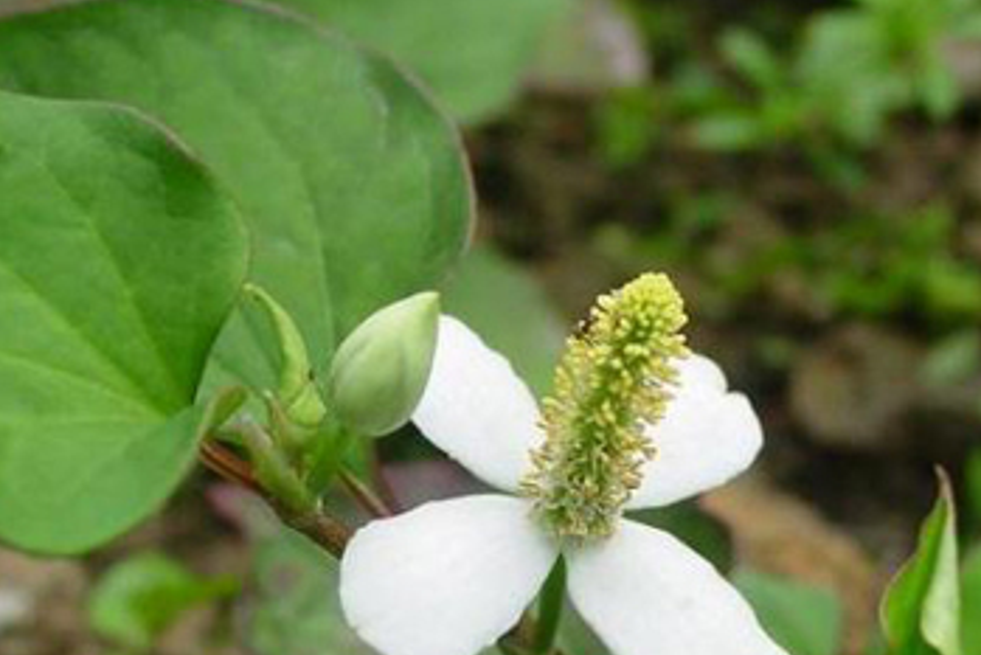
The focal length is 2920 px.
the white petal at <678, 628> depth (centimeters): 16.6
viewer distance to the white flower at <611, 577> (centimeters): 16.8
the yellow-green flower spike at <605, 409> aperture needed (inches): 0.2
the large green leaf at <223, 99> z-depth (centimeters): 18.3
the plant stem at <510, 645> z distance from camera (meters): 0.176
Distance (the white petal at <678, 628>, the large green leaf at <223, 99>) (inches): 1.8
